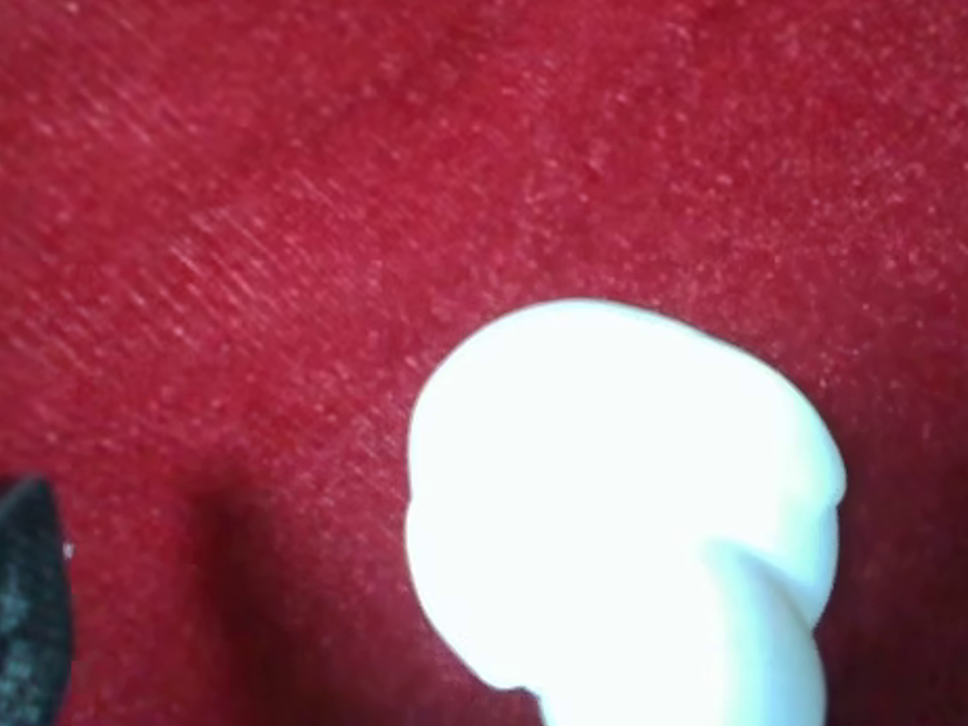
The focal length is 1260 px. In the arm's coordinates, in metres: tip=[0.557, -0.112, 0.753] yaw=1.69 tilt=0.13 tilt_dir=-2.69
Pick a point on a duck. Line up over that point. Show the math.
Duck: at (622, 527)
Spot straight below the gripper: (555, 547)
Offset right in the image ≈ 0.006 m
Offset up in the image ≈ 0.002 m
Image right, in the arm's axes = (cos(yaw), sin(yaw)) = (cos(1.69), sin(1.69)) = (-0.119, 0.993)
Image up, in the arm's axes = (-sin(yaw), cos(yaw)) = (-0.993, -0.119)
Move = offset right × image right + offset up × image up = 0.006 × (-0.119, 0.993) + 0.002 × (-0.993, -0.119) = (-0.003, 0.006) m
Goal = tip + move = (0.557, -0.112) + (-0.003, 0.006) = (0.554, -0.106) m
Distance to move = √((-0.003)² + 0.006²) = 0.007 m
Lined up to begin with (within 0.02 m)? 0.007 < 0.02, so yes
